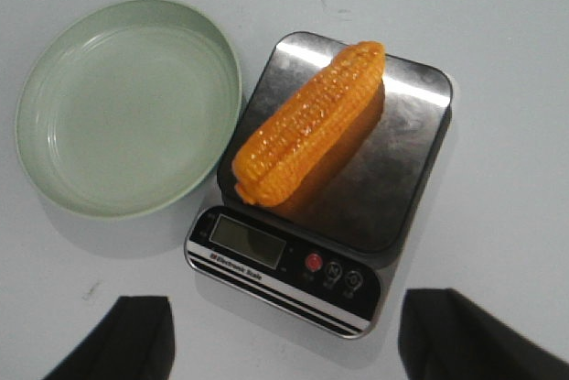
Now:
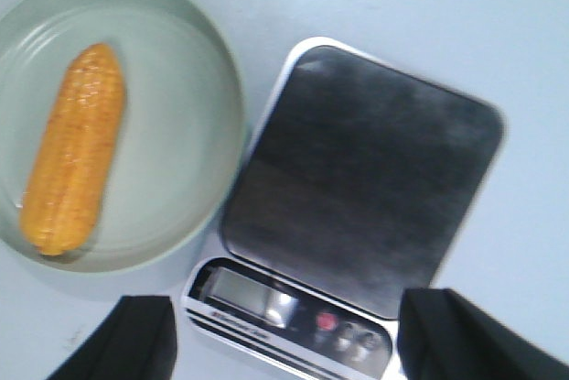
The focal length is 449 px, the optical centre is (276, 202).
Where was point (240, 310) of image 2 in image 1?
[235, 253]
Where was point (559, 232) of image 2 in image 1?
[530, 183]
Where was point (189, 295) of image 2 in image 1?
[191, 239]
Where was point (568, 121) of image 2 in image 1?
[526, 90]
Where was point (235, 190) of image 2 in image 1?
[231, 146]
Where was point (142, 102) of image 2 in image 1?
[163, 96]
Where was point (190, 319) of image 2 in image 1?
[192, 261]
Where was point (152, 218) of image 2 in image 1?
[165, 184]
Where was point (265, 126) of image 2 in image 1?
[256, 95]
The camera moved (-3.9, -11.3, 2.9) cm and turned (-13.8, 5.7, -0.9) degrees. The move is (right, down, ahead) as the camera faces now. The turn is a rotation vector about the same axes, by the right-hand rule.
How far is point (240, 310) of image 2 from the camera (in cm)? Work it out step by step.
Same point in image 1: (235, 253)
Lens distortion: small
With the camera's turn undone = (235, 253) rotated by (13.8, -5.7, 0.9) degrees = (189, 143)
Disparity in y = 143 - 310 = -167 px
Pixels from centre = 143 - 202 = -59 px
Depth = (focal length * move down - pixels from centre * move ahead) / disparity = (449 * (-11.3) - (-59) * 2.9) / (-167) = (-5073.7 - (-171.1)) / (-167) = -4902.6 / (-167) = 29.4 cm
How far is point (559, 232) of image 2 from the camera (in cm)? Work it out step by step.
Same point in image 1: (530, 183)
Lens distortion: small
With the camera's turn undone = (530, 183) rotated by (13.8, -5.7, 0.9) degrees = (483, 79)
Disparity in y = 79 - 232 = -153 px
Pixels from centre = 79 - 202 = -123 px
Depth = (focal length * move down - pixels from centre * move ahead) / disparity = (449 * (-11.3) - (-123) * 2.9) / (-153) = (-5073.7 - (-356.7)) / (-153) = -4717 / (-153) = 30.8 cm
